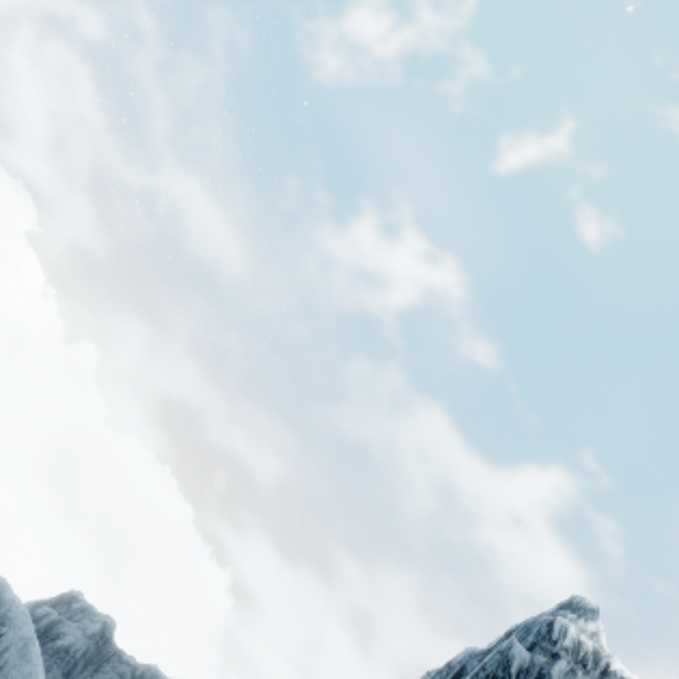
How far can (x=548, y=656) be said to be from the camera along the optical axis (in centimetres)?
2363

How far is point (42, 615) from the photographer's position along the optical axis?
129ft

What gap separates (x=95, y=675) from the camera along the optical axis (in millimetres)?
38965

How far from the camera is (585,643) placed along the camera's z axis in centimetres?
2485
